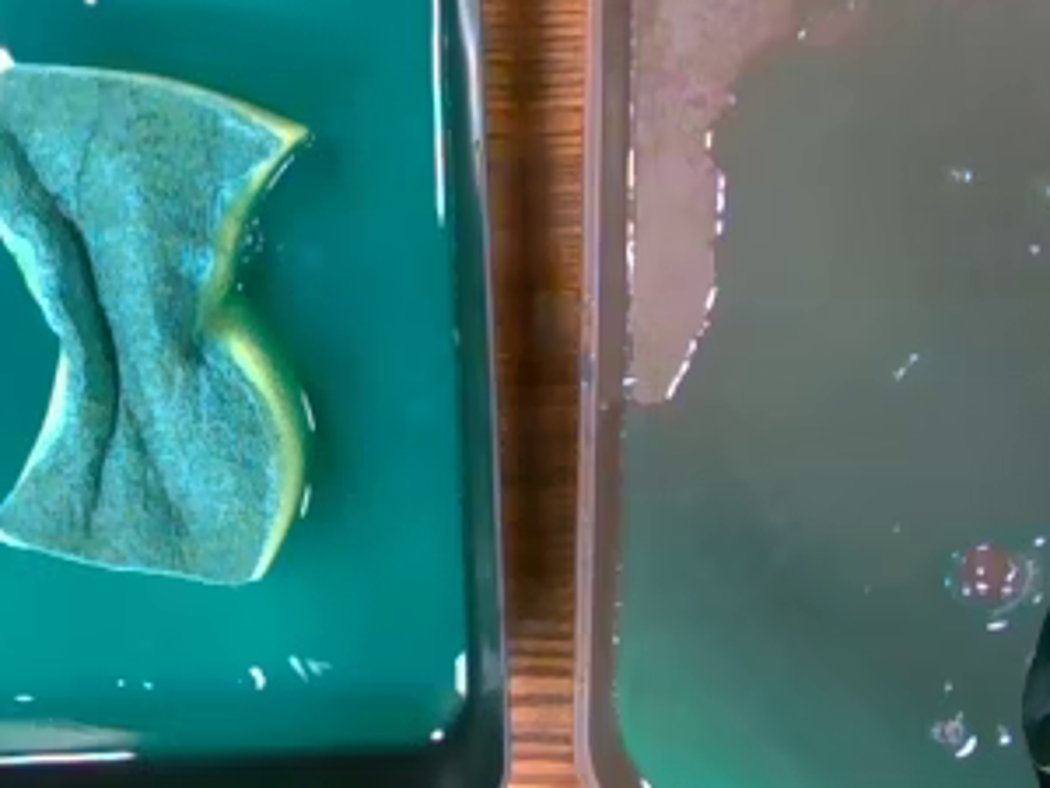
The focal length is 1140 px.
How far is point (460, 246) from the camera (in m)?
0.278
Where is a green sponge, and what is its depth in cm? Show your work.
Position in the image: (131, 162)
Endpoints: (142, 77), (147, 567)
Size in the image = sqrt((147 - 142)**2 + (567 - 77)**2) = 490 px
Real size ~ 10.9 cm
Depth = focal length * real size / size in the image = 1140 * 10.9 / 490 = 25.4 cm
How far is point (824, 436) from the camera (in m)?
0.286
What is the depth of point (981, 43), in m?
0.278
